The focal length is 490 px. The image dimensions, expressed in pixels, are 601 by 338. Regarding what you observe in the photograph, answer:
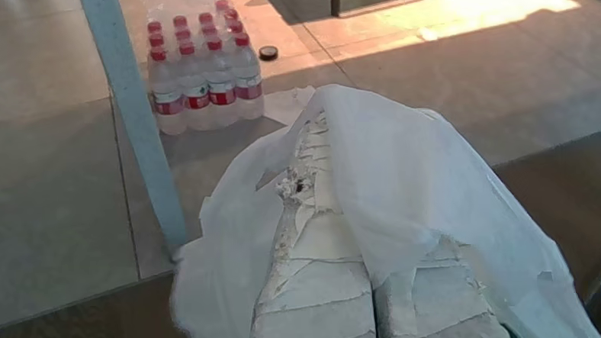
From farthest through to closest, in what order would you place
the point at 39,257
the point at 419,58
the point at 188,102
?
the point at 419,58
the point at 188,102
the point at 39,257

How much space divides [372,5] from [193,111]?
33.31 inches

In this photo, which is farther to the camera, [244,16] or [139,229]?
[244,16]

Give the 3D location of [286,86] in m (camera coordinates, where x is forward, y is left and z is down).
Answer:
(1.322, 0.040, -0.221)

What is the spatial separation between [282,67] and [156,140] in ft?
2.397

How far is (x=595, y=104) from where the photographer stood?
1.249m

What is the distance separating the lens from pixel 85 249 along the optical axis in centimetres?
93.5

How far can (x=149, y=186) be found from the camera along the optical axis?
2.526ft

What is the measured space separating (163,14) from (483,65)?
87.9 centimetres

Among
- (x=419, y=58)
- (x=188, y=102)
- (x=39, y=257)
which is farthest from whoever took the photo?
(x=419, y=58)

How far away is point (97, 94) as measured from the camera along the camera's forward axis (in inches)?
51.59

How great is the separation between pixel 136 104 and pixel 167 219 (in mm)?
231

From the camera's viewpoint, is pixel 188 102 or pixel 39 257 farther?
pixel 188 102

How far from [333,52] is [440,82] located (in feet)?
1.085

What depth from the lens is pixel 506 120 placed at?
1.196 metres

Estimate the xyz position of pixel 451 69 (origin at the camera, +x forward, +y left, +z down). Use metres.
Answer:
(1.375, -0.425, -0.282)

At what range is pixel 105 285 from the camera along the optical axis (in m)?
0.874

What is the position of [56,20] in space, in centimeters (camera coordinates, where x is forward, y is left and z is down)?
(164.2, 81.8, -49.6)

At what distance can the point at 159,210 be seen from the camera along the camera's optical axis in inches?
31.84

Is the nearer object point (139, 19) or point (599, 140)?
point (599, 140)

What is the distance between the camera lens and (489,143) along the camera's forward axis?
1.136 m

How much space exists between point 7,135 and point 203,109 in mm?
487

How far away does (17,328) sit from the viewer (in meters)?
0.820
